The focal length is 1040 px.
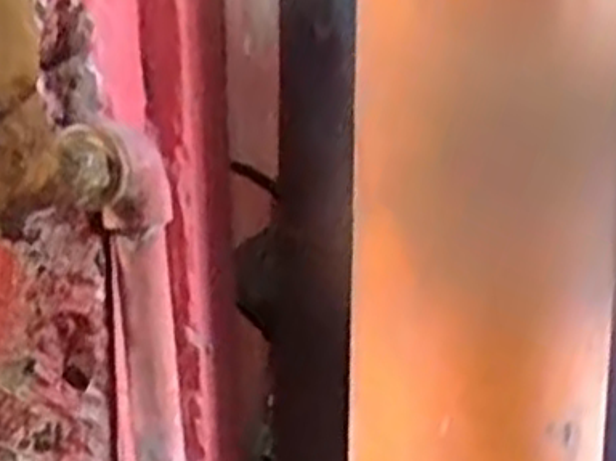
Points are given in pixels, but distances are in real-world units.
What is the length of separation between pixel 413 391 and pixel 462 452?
23 mm

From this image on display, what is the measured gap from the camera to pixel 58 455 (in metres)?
0.412

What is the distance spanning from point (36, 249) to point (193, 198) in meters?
0.122

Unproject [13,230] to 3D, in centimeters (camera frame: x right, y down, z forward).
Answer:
(-9.6, 0.0, 34.0)

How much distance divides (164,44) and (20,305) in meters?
0.151

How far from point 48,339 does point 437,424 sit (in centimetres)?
17.5

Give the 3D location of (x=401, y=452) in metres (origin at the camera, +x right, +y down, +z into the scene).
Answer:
(0.028, 0.067, 0.310)

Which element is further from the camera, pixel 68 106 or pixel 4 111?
pixel 68 106

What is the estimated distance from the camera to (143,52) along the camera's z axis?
486mm

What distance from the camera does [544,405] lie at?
304 mm

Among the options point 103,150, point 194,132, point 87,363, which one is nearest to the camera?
point 103,150

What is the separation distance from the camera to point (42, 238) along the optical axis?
1.300 ft

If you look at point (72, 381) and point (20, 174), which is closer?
point (20, 174)

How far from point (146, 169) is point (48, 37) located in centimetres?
6.1

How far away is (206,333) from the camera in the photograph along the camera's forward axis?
52.1 centimetres

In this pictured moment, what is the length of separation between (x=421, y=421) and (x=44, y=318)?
169 mm

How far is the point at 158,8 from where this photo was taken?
481mm

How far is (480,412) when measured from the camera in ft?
0.982

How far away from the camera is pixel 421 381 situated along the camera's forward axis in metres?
0.307

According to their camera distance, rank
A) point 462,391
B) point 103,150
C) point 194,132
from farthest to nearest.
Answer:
point 194,132
point 103,150
point 462,391

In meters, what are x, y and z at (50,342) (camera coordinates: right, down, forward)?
(-0.101, 0.044, 0.405)

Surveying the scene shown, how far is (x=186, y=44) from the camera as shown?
491mm

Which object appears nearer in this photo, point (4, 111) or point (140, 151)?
point (4, 111)
